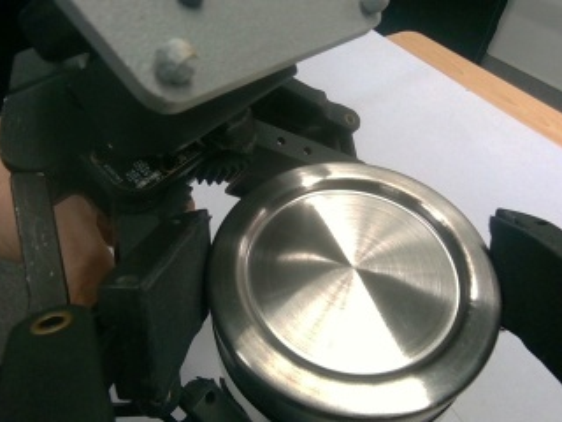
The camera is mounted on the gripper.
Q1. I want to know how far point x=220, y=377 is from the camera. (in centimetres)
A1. around 24.8cm

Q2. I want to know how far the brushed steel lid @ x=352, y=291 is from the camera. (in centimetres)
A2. around 7.7cm

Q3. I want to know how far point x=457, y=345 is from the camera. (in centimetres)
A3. around 7.1cm

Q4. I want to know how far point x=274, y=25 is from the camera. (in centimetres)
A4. around 6.6cm

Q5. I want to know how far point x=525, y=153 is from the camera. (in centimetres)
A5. around 38.1cm

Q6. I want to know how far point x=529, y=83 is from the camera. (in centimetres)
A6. around 150.3cm

